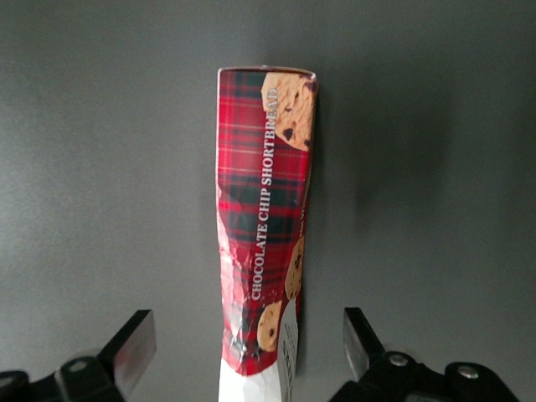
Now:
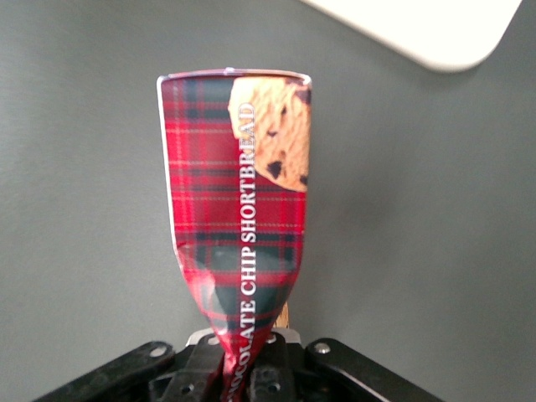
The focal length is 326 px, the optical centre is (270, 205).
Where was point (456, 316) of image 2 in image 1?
[510, 194]
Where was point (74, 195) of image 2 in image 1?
[108, 203]
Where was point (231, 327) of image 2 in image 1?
moved
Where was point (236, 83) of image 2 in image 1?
moved
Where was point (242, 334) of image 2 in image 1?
moved
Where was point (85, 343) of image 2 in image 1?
[170, 323]
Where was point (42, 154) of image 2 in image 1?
[68, 177]
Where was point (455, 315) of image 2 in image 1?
[508, 193]
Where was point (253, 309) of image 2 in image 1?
moved
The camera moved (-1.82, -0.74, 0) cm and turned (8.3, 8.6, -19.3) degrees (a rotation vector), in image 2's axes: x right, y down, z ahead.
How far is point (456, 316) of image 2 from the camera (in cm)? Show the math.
In image 1: (510, 194)
Lens distortion: small
With the camera's turn undone = (510, 194) rotated by (-8.3, -8.6, 19.3) degrees = (430, 306)
Disparity in x = 430 - 456 = -26 px
Pixels from centre = 430 - 270 = 160 px
Depth = (focal length * move right - pixels from centre * move ahead) / disparity = (326 * (-1.82) - 160 * 0) / (-26) = (-593.32 - 0) / (-26) = -593.32 / (-26) = 22.8 cm
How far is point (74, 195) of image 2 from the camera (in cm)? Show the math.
In image 1: (108, 203)
Lens distortion: small
With the camera's turn undone = (108, 203) rotated by (-8.3, -8.6, 19.3) degrees = (46, 184)
Disparity in x = 46 - 74 = -28 px
Pixels from centre = 46 - 270 = -224 px
Depth = (focal length * move right - pixels from centre * move ahead) / disparity = (326 * (-1.82) - (-224) * 0) / (-28) = (-593.32 - 0) / (-28) = -593.32 / (-28) = 21.2 cm
